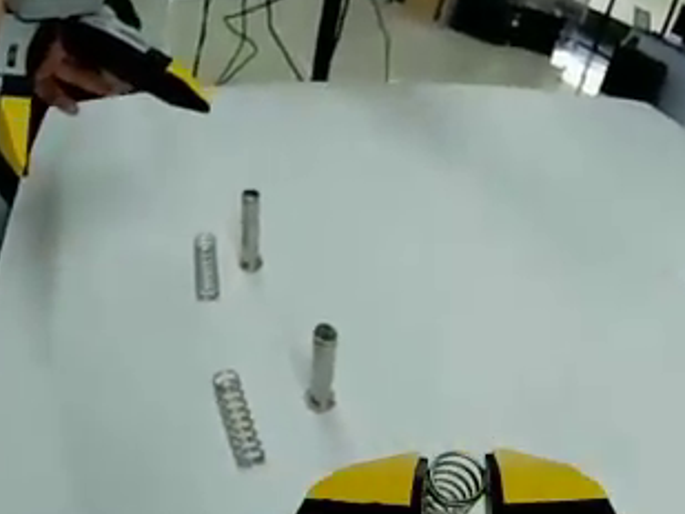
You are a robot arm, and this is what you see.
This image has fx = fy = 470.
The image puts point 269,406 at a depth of 9.7 inches.
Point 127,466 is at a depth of 8.1 inches.
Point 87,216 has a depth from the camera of 13.8 inches.
